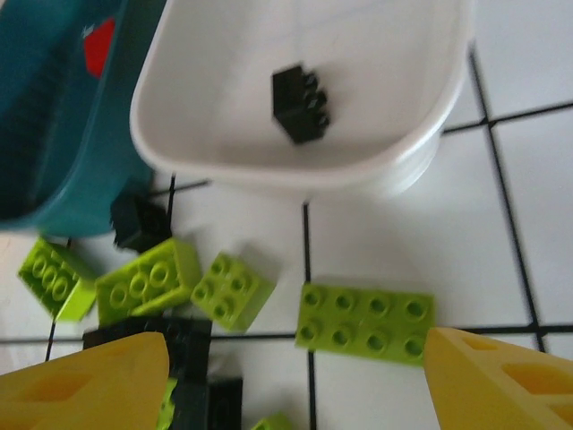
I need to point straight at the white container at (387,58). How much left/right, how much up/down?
5.7 centimeters to the right / 6.4 centimeters up
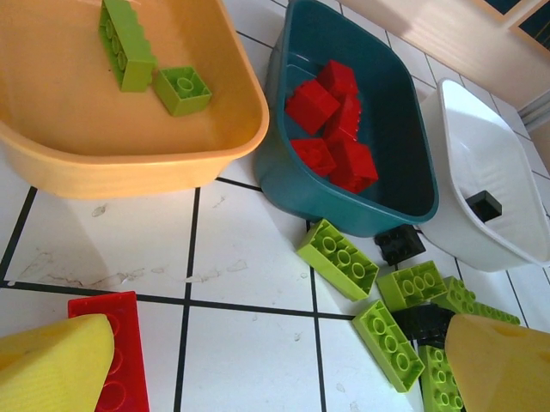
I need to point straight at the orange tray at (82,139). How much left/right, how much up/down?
13.1 centimeters to the left / 1.2 centimeters up
